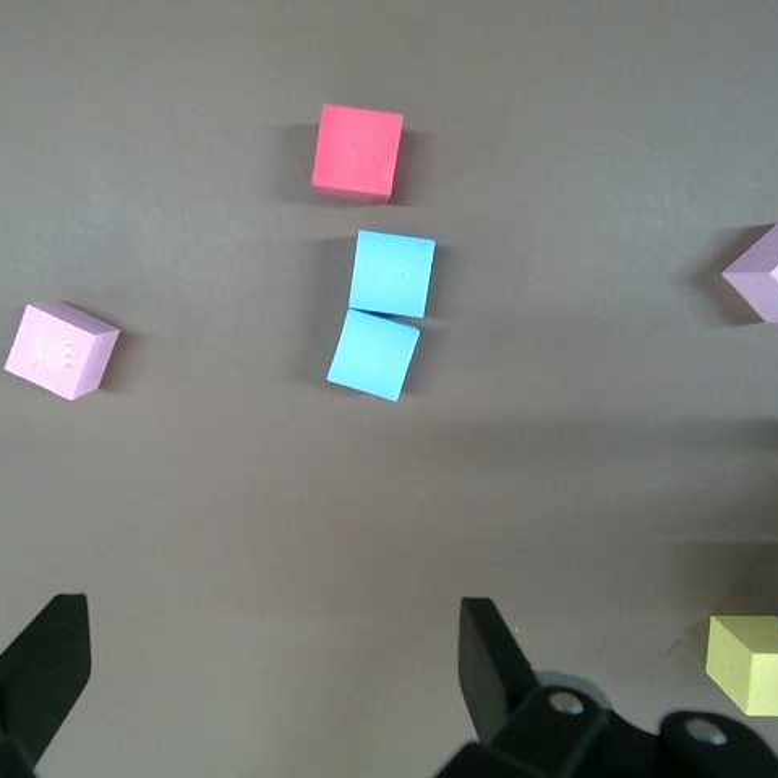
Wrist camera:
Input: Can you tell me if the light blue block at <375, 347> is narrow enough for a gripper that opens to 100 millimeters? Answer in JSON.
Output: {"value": true}
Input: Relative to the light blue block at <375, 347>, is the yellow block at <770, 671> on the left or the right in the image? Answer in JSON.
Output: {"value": "right"}
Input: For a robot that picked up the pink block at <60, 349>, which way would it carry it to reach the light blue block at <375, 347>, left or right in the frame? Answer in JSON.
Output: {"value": "right"}
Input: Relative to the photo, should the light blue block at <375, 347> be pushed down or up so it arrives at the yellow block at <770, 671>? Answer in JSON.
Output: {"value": "down"}
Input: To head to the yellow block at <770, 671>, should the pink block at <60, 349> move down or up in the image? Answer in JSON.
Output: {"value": "down"}
